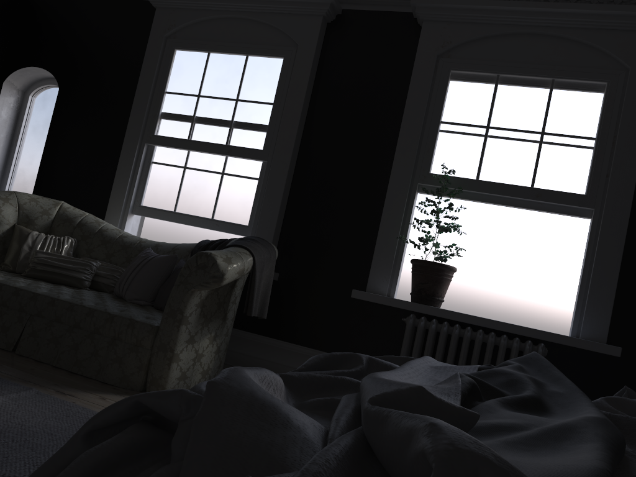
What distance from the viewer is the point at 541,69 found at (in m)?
4.45

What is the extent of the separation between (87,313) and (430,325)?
245cm

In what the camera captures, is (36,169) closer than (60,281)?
No

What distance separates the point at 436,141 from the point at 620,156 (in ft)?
4.56

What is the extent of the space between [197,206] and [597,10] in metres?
3.78

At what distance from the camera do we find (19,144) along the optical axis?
6615 millimetres

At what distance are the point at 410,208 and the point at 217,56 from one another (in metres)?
2.49

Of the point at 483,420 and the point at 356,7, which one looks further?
the point at 356,7

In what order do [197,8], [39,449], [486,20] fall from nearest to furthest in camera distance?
[39,449] < [486,20] < [197,8]

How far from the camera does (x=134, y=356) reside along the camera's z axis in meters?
3.47

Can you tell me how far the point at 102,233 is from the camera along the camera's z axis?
16.0ft

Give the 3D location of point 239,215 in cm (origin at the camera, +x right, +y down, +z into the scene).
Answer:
(-74, -32, 520)

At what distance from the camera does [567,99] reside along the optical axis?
14.4 ft

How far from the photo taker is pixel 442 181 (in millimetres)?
4578

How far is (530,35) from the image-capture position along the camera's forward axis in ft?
14.9

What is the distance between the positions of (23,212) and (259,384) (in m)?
4.66

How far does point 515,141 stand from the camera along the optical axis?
4463mm

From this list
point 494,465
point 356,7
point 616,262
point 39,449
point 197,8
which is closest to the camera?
point 494,465

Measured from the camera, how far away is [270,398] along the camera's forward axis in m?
0.76

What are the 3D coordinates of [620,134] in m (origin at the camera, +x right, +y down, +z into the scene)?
(2.30, -0.87, 4.18)

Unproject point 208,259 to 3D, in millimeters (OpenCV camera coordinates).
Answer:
(-662, 63, 3343)

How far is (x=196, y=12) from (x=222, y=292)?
324cm

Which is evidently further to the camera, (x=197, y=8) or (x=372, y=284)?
(x=197, y=8)
